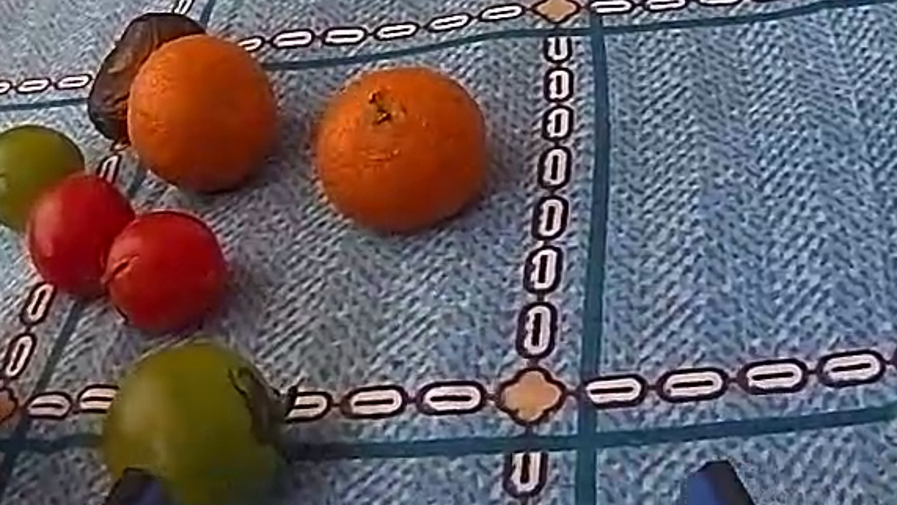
If the green tomato at pixel (x=21, y=164) stays put and the orange fruit at pixel (x=404, y=136) is nudged so they touch, which way is the orange fruit at pixel (x=404, y=136) nudged, left or right, as the camera sees it?

Left.

Does moving the green tomato at pixel (x=21, y=164) leftward, as the camera sees it, eat into the gap between it and the green fruit at pixel (x=195, y=419)?

No.

To slide the orange fruit at pixel (x=404, y=136) away from the green fruit at pixel (x=195, y=419), which way should I push it, left or right, from the camera's view?

Right.

